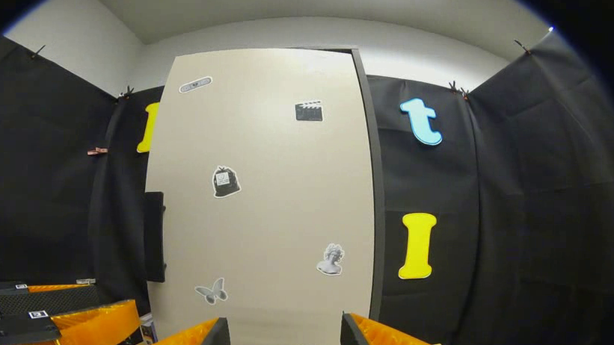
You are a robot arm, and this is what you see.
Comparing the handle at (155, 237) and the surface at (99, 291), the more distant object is the surface at (99, 291).
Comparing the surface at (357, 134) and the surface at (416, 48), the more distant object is the surface at (416, 48).
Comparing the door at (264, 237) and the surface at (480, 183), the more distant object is the surface at (480, 183).
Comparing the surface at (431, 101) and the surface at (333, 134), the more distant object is the surface at (431, 101).
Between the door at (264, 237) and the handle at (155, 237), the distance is 18.6 cm.
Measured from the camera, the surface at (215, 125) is 39.5 cm away.
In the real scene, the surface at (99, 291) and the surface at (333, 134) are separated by 123.1 cm, point to point.
